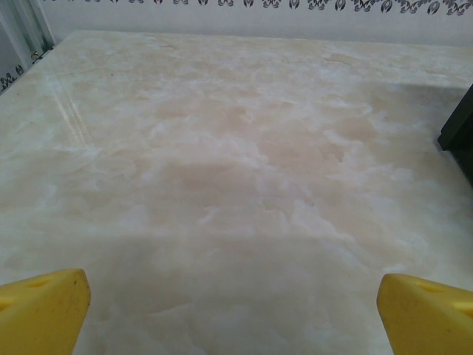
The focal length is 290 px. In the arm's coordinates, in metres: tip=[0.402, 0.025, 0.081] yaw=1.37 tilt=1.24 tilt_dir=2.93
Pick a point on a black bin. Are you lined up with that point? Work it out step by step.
Black bin: at (458, 133)
Going straight down, the gripper lands at: (227, 348)
Gap right in the image ≈ 0.177 m
Gap up in the image ≈ 0.145 m
Image right, in the arm's axes = (cos(yaw), sin(yaw)) = (cos(1.37), sin(1.37)) = (0.199, 0.980)
Image up, in the arm's axes = (-sin(yaw), cos(yaw)) = (-0.980, 0.199)
Move = gap right × image right + gap up × image up = 0.177 × (0.199, 0.980) + 0.145 × (-0.980, 0.199) = (-0.107, 0.202) m
New position = tip + move = (0.402, 0.025) + (-0.107, 0.202) = (0.295, 0.227) m
Length of the move = √((-0.107)² + 0.202²) = 0.229 m
Lined up (within 0.02 m)? 0.229 ≥ 0.02, so no
